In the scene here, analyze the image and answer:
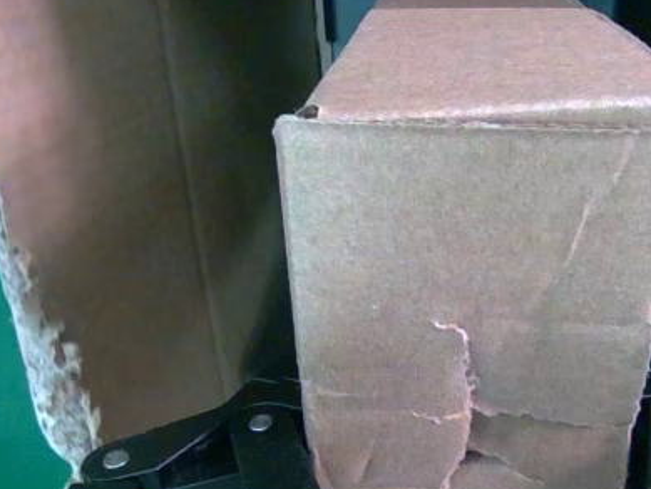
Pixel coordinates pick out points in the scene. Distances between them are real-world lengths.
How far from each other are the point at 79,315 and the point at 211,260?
0.14m

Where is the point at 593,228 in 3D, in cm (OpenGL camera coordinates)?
(3.8, 0.2, -10.0)

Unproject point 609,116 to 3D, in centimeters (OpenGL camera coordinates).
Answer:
(3.7, 1.7, -9.3)

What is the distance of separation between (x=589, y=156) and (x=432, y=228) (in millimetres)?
24

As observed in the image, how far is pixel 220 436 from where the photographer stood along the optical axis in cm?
13.0

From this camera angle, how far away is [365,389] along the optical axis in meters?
0.12

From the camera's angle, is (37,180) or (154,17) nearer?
(37,180)

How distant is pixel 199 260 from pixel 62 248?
13.6 cm

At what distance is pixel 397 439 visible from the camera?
121 mm

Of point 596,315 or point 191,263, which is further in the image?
point 191,263

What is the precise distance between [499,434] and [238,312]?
0.32 meters

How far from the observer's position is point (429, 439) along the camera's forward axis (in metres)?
0.12

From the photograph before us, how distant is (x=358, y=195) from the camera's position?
0.10m

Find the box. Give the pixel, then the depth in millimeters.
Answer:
(487, 283), 106 millimeters

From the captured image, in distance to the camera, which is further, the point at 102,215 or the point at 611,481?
the point at 102,215

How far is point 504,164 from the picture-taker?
0.10 meters

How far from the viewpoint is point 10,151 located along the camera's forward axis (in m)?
0.24

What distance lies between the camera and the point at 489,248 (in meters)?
0.10
